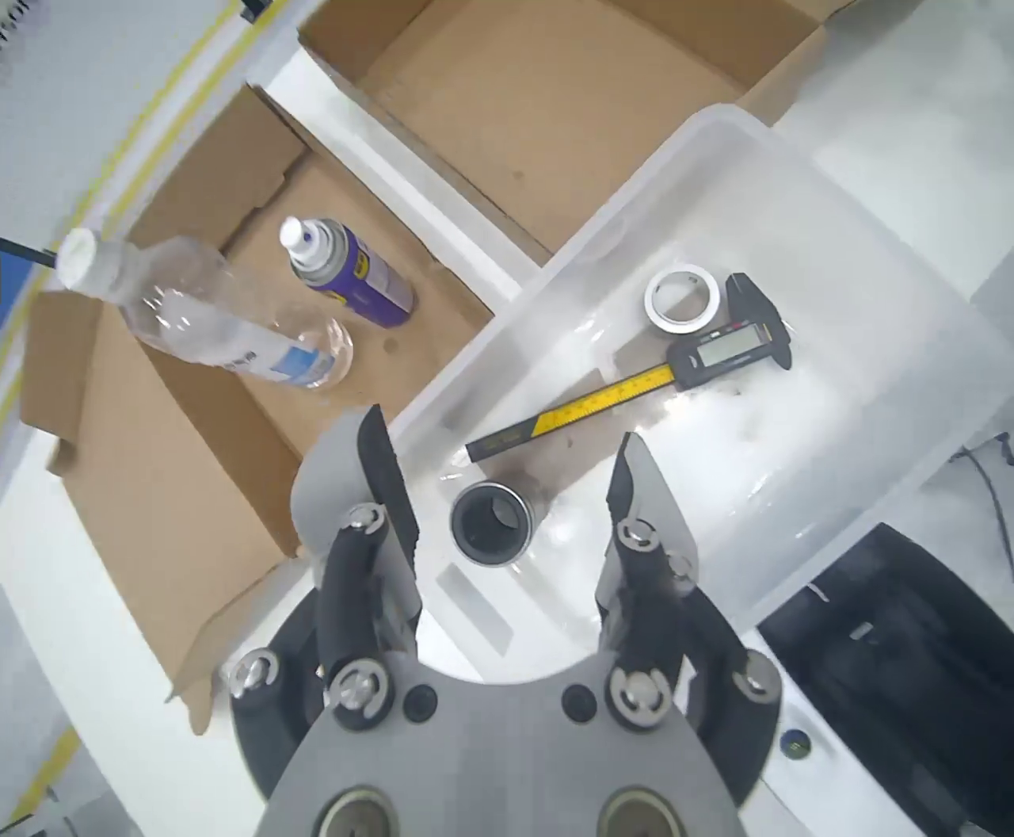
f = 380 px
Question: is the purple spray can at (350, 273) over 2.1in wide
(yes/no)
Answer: No

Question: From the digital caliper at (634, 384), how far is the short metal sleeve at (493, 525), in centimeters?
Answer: About 13.7cm

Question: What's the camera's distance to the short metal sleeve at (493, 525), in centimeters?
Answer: About 24.4cm

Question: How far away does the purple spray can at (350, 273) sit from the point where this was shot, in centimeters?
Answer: About 23.5cm

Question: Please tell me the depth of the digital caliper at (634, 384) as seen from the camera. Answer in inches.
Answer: About 10.5in

